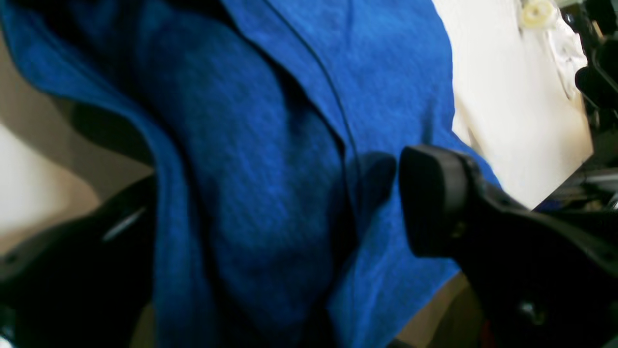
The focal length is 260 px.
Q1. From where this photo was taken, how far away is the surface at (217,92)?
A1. 3.0 inches.

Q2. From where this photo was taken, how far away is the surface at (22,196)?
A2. 3.3 inches.

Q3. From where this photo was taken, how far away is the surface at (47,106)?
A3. 3.5 inches.

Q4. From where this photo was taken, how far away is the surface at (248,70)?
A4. 3.1 inches.

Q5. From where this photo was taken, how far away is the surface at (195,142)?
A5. 2.9 inches.

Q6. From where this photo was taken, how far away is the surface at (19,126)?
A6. 3.3 inches.

